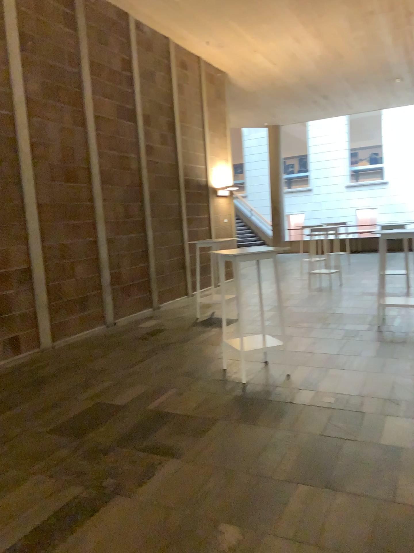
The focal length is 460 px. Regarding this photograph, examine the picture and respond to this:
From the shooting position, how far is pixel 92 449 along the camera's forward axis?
306 cm

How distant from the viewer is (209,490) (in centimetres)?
251

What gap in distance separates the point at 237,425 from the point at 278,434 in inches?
12.5

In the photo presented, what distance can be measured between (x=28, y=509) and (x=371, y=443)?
2.06 metres

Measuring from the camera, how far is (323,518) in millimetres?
2229

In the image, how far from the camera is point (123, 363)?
4895mm

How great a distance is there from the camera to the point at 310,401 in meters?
3.59

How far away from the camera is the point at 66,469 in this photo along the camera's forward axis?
9.30ft

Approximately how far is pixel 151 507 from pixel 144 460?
0.50 metres

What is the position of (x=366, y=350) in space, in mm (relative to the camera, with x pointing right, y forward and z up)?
(1610, 4648, -760)

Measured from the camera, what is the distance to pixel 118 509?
94.7 inches

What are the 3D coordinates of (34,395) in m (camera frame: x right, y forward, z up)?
(-1.55, 4.09, -1.07)

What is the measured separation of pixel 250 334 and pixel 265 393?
89 centimetres

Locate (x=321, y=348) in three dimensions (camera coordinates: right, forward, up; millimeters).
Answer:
(1186, 4789, -761)

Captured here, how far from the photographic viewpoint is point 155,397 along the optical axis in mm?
3902

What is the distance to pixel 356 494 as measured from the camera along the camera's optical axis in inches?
94.2
